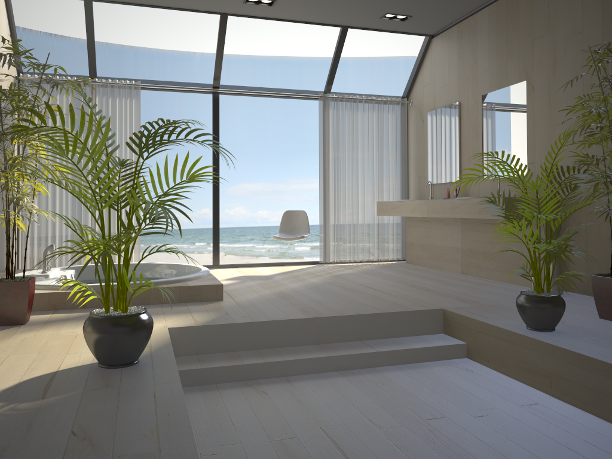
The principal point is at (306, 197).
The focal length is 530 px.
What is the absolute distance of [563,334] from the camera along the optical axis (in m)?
2.88

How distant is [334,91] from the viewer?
55.4 feet

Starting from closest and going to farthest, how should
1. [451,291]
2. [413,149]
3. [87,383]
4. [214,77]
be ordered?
[87,383] < [451,291] < [214,77] < [413,149]

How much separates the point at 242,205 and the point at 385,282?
1191cm

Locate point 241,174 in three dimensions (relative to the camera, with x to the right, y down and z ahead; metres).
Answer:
(-2.03, -0.72, 16.53)

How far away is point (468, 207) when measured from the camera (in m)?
4.75

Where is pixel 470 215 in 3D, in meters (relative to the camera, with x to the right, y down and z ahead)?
(1.47, 0.16, 4.71)

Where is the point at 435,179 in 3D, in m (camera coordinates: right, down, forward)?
(1.53, -0.21, 6.21)

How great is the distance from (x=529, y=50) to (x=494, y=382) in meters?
3.15

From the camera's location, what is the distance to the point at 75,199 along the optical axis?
18.4 ft

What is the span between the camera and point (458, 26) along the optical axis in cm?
583

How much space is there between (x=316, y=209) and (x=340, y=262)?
10316 millimetres

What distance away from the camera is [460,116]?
5779mm

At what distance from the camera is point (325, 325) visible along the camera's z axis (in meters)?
3.37

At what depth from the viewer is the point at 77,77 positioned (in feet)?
18.9

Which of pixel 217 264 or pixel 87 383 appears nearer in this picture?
pixel 87 383

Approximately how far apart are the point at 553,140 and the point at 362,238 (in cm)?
272

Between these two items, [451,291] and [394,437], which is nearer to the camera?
[394,437]

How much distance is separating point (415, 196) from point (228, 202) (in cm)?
1045

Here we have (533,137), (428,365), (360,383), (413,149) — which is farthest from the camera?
(413,149)

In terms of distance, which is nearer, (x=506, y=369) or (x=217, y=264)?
(x=506, y=369)

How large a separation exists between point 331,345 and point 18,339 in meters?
1.78

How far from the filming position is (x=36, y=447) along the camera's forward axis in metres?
1.54
